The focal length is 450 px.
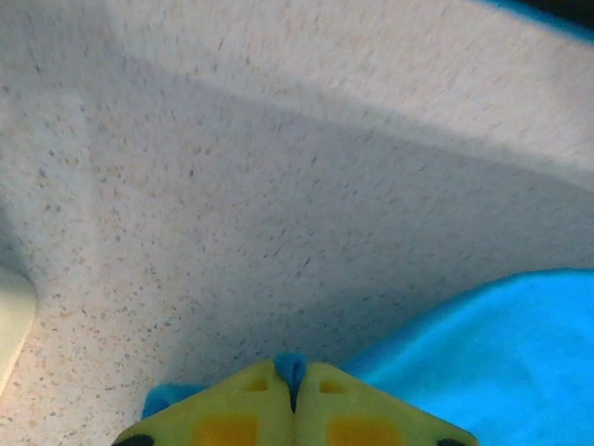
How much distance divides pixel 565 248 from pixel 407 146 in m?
0.16

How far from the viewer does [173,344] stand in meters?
0.31

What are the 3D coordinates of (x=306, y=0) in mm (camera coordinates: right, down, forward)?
(8, -191, 386)

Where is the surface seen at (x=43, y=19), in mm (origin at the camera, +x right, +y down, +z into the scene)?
(-192, -154, 334)

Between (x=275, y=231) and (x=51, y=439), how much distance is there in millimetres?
200

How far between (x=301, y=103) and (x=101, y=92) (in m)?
0.15

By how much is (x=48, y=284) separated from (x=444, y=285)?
0.29 m

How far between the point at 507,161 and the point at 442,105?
0.07m

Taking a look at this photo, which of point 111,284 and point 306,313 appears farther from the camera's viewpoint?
point 306,313

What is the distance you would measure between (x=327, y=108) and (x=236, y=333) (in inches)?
7.50

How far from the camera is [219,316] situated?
0.32 metres

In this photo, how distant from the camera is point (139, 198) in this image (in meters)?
0.32

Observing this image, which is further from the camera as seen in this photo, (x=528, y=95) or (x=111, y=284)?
(x=528, y=95)

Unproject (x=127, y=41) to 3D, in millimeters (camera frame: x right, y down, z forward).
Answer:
(-131, -141, 345)

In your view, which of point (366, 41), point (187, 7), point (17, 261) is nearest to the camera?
point (17, 261)

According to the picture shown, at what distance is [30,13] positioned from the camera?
0.33 metres

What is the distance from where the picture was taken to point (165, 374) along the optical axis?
30.1 centimetres

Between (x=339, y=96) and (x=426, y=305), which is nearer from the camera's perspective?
(x=426, y=305)

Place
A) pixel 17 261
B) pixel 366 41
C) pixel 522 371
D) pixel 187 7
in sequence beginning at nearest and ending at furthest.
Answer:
pixel 17 261 < pixel 522 371 < pixel 187 7 < pixel 366 41

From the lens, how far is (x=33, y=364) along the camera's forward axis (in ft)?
0.94

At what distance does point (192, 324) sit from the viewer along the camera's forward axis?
312 mm

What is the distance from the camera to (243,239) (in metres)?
0.33

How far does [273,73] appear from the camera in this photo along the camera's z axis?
36.5 centimetres
